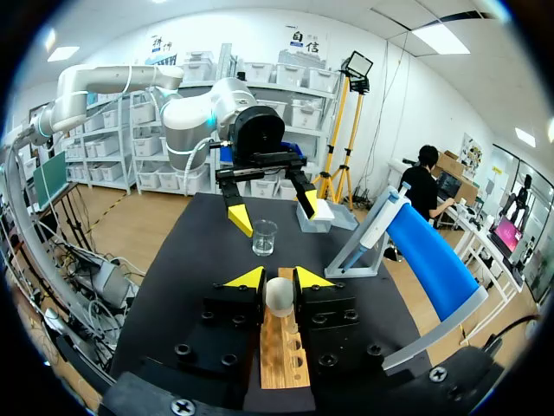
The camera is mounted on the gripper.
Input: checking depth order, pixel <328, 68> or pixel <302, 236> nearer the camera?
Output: pixel <302, 236>
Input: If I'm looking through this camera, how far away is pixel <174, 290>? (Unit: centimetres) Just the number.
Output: 33.9
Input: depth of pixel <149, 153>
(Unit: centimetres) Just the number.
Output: 172.5
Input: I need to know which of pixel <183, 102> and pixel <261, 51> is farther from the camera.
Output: pixel <261, 51>
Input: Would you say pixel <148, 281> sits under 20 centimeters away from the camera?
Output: no
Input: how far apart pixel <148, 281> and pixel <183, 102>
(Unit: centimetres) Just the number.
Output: 42.3
